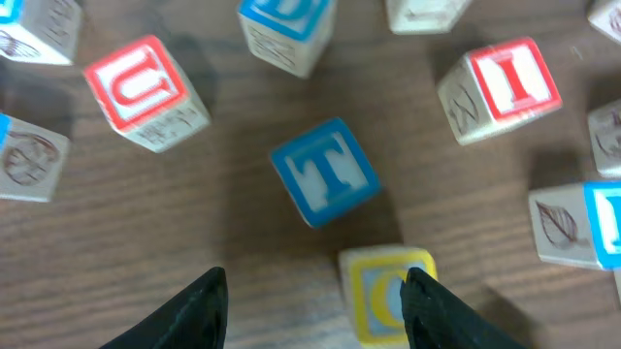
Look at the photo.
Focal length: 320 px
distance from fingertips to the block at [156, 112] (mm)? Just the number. 81
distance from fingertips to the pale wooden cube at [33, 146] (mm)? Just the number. 121
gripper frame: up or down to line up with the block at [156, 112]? up
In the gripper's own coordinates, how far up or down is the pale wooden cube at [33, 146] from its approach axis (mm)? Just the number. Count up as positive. 28
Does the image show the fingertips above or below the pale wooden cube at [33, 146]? below
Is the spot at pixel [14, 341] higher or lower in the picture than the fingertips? lower
